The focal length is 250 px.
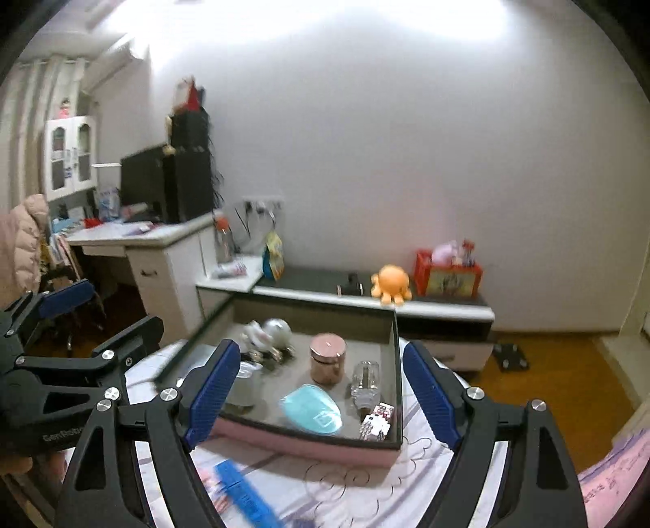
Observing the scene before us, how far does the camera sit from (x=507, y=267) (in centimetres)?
119.5

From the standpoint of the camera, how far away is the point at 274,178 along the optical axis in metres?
1.234

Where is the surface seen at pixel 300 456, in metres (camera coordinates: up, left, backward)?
(-0.184, 0.020, -0.211)

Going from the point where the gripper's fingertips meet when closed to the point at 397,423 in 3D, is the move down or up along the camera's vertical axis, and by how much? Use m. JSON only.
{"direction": "down", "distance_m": 0.102}

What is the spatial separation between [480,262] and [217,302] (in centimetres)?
143.6

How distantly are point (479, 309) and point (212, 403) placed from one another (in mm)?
1226

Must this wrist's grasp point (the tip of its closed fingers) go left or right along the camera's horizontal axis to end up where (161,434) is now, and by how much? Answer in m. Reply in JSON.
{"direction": "left", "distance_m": 0.050}

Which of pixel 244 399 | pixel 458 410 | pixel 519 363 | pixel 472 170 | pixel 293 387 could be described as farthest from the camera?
pixel 519 363

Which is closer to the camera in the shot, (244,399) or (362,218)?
(244,399)

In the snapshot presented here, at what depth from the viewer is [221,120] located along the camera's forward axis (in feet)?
3.675

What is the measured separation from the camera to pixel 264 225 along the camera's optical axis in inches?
52.52

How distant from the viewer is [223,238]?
128.2 cm

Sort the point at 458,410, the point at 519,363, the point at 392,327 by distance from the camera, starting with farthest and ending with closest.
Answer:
the point at 519,363, the point at 392,327, the point at 458,410

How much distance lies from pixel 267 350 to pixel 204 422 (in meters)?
0.266

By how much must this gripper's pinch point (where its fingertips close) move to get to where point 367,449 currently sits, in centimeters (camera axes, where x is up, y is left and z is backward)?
(-11.6, -4.2, -5.4)

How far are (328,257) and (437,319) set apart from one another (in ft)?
2.183

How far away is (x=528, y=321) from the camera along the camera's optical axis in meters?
1.295

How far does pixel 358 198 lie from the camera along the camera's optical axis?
3.959 feet

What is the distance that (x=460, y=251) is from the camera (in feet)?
3.803

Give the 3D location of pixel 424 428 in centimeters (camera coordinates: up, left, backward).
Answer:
(-17.6, -12.3, -23.7)

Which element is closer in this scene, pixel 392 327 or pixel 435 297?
pixel 392 327

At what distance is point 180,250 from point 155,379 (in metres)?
0.921

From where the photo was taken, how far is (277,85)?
3.290 feet

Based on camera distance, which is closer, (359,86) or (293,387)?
(293,387)

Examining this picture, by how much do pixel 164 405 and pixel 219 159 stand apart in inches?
57.32

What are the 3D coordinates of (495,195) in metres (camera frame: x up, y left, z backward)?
(0.444, -0.943, -1.051)

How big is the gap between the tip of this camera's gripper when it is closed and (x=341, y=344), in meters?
0.183
